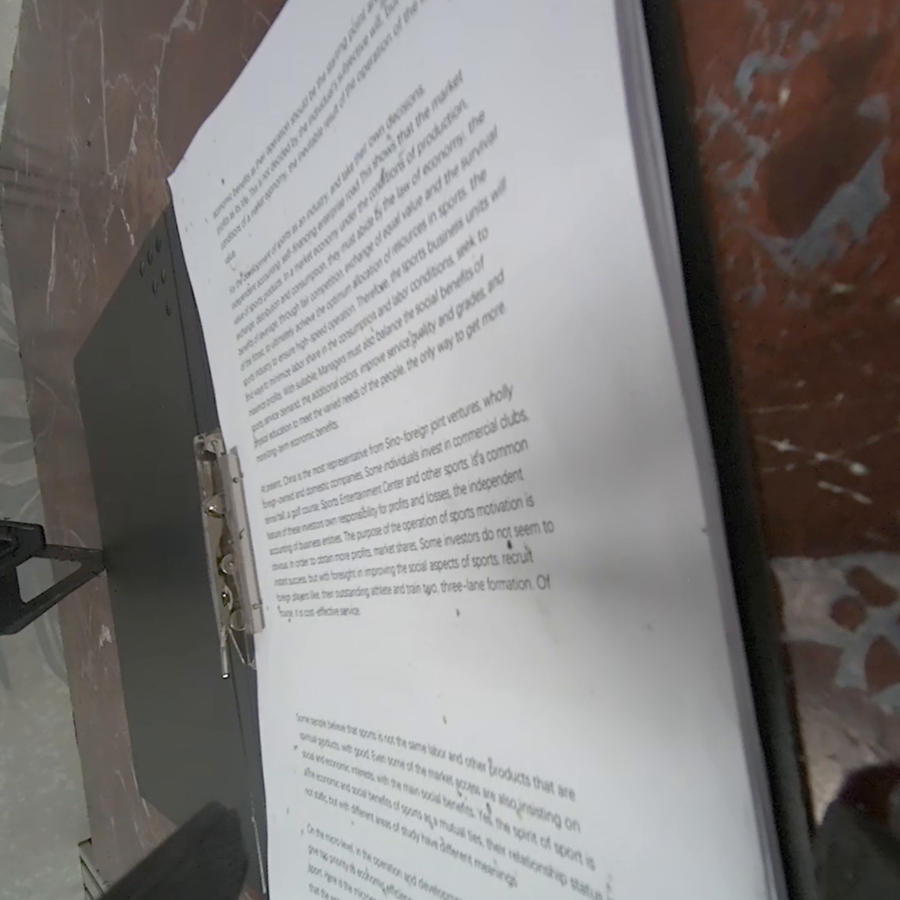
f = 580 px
Input: Quick check: fingertips to the files at 479,515, along the approach axis, how far (cm)? Leave out the unit.
Output: 6.4
Input: Is the files at 479,515 on the gripper's line, within 4 centimetres? (yes/no)
Output: Yes.
